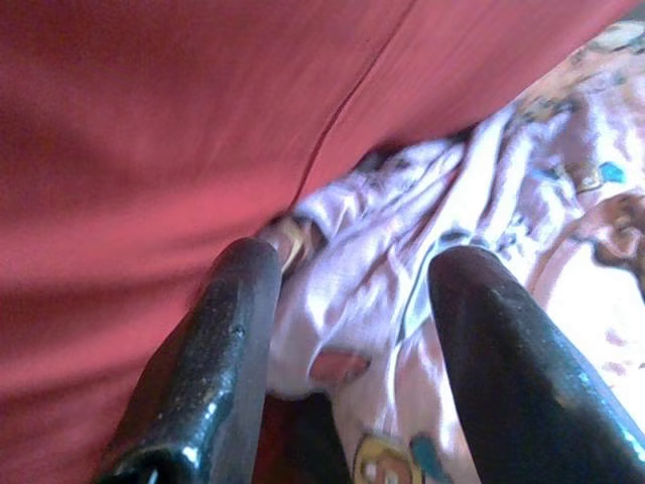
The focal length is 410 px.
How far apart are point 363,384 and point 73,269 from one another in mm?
285

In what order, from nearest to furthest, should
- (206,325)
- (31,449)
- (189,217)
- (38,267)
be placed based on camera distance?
(206,325), (38,267), (189,217), (31,449)

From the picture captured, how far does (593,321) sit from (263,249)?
37.6 centimetres

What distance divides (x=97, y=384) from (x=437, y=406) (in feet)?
0.866

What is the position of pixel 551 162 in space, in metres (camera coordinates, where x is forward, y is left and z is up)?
(0.599, -0.339, 0.119)

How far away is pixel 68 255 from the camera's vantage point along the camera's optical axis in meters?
0.137

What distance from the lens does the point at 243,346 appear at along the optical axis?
6.4cm

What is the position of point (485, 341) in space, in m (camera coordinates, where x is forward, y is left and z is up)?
(0.072, -0.029, -0.018)

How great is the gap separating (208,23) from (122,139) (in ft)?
0.133

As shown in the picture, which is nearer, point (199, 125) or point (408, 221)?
point (199, 125)

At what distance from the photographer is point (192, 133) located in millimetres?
133

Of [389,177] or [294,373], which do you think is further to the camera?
[389,177]

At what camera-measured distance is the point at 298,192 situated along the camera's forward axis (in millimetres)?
260

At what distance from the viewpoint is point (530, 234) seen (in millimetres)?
482

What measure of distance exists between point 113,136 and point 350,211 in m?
0.279

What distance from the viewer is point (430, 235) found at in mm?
392

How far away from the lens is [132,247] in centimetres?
16.4

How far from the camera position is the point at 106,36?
8.6 cm

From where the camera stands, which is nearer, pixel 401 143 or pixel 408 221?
pixel 408 221

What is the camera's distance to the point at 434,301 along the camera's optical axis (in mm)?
103

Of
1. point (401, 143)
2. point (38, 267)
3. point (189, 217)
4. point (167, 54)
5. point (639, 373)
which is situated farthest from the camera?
point (401, 143)

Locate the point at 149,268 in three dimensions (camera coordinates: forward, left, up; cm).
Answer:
(19.1, 8.2, -1.2)

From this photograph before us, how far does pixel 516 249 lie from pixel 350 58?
1.244 feet
